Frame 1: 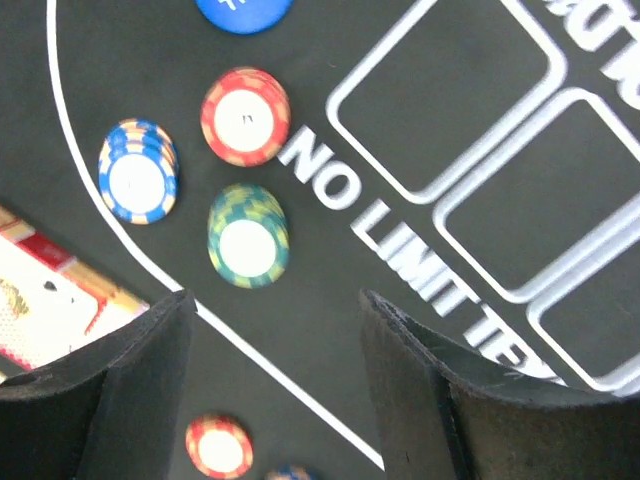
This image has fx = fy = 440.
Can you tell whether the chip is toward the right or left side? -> Left.
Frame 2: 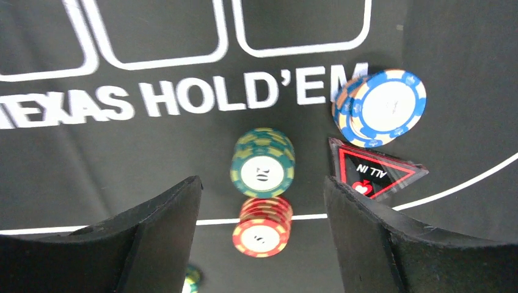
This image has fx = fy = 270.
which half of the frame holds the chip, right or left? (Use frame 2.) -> Right.
